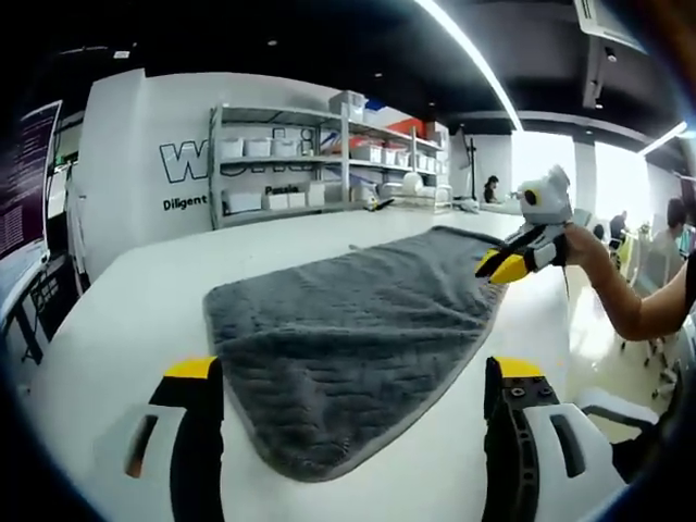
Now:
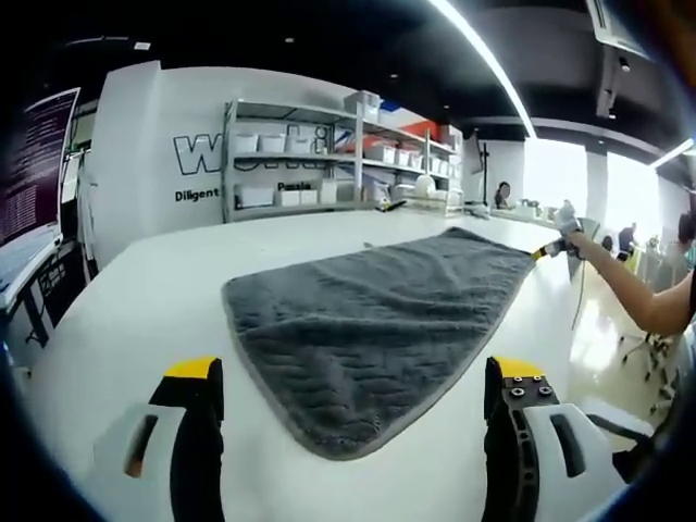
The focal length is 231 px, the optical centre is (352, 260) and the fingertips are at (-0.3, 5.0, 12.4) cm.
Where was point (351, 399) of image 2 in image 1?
[321, 418]
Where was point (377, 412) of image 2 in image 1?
[349, 433]
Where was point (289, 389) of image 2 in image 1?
[260, 406]
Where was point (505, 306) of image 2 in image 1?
[495, 306]
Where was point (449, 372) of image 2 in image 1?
[433, 387]
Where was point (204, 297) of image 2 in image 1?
[188, 307]
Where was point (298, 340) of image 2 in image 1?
[273, 353]
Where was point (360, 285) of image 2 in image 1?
[343, 290]
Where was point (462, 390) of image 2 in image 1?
[455, 397]
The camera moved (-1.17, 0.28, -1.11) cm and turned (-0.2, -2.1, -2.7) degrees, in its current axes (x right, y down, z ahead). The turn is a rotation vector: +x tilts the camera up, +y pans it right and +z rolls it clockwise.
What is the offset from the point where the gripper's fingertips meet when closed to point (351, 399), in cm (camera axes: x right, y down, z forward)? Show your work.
In image 1: (321, 418)
Lens distortion: too large to triangulate
Depth ≈ 14.2 cm
Right of the camera ≈ -0.1 cm
Down from the camera ≈ 9.9 cm
From the fingertips = (right, down, depth) − fingertips = (-0.1, 9.9, 14.2) − (-0.3, 5.0, 12.4) = (0.2, 4.9, 1.8) cm
Between the fingers? no
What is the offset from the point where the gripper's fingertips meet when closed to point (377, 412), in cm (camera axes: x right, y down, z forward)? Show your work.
In image 1: (349, 433)
Lens distortion: too large to triangulate
Depth ≈ 13.0 cm
Right of the camera ≈ 1.7 cm
Down from the camera ≈ 10.3 cm
From the fingertips = (right, down, depth) − fingertips = (1.7, 10.3, 13.0) − (-0.3, 5.0, 12.4) = (2.0, 5.3, 0.6) cm
Between the fingers? no
